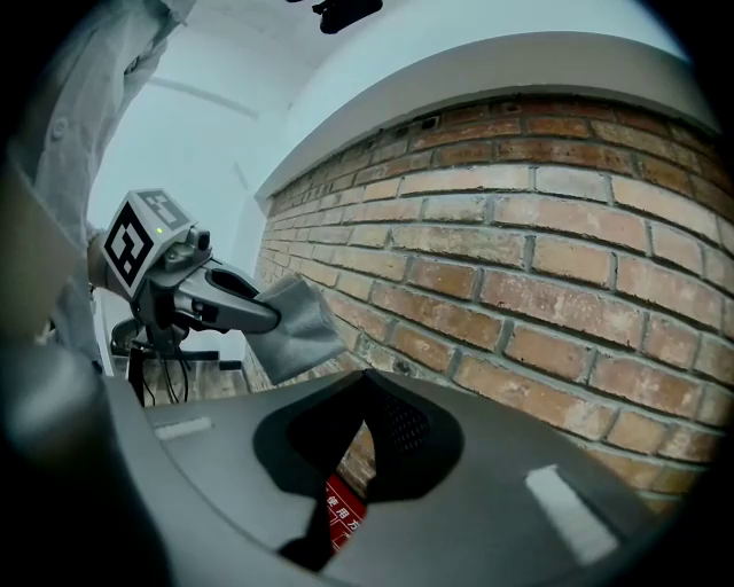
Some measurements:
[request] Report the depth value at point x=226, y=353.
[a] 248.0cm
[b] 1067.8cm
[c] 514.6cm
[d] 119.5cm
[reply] d
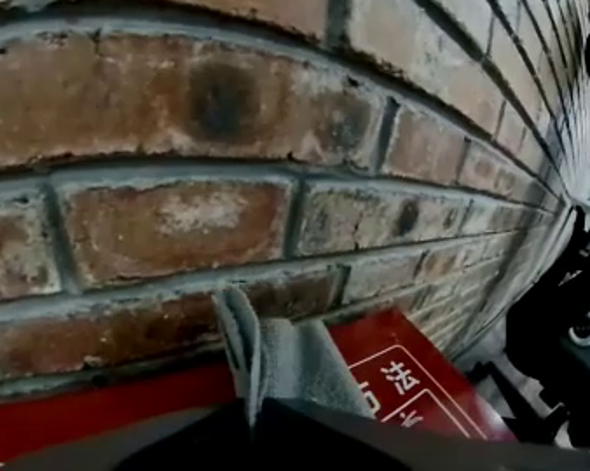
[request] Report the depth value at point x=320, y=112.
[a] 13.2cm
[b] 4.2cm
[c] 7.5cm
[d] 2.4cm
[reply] a
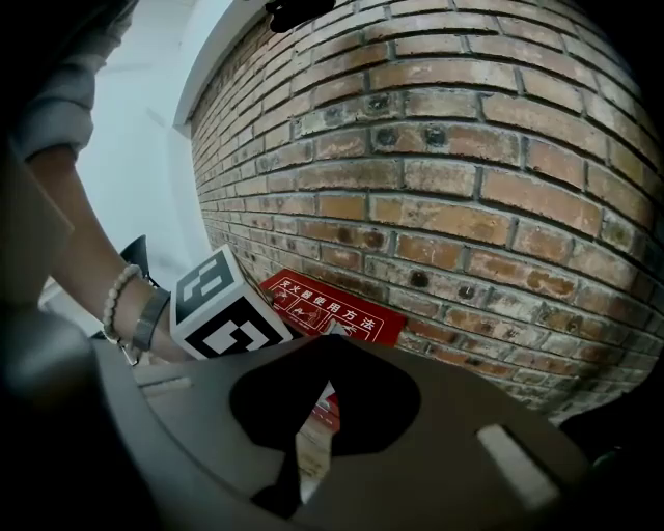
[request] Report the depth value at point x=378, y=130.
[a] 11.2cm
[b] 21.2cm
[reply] b
